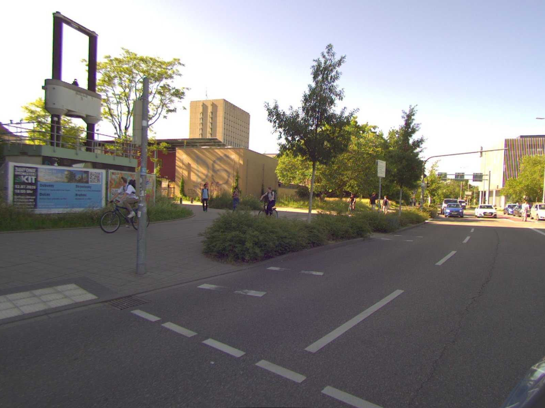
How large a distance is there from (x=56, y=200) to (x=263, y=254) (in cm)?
927

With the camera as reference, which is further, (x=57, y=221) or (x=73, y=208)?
(x=73, y=208)

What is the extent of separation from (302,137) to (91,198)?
9314mm

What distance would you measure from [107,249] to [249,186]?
29298mm

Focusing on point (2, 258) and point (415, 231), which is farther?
point (415, 231)

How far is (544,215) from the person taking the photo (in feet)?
103

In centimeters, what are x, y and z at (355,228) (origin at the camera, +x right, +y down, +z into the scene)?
(300, 87, 1229)

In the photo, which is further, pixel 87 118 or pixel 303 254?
pixel 87 118

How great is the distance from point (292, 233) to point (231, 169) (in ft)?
90.9

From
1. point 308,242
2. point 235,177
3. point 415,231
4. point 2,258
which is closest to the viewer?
point 2,258

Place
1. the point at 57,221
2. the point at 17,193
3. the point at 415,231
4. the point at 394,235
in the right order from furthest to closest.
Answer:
the point at 415,231 → the point at 394,235 → the point at 17,193 → the point at 57,221

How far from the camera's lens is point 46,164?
522 inches

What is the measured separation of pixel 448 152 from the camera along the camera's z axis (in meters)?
28.1

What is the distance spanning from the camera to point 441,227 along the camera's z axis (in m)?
19.4

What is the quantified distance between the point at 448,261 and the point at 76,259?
8.42 meters

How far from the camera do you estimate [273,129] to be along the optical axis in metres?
11.0

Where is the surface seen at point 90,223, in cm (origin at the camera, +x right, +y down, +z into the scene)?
(-605, 61, 1122)

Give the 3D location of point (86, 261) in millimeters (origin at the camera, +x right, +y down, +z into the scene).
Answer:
(-3717, 1106, 6749)

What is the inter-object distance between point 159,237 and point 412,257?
23.1 feet

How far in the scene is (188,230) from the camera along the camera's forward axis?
11622 mm

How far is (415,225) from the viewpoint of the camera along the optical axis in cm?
2008

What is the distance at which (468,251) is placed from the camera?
33.7 feet

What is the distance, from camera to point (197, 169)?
37101 mm
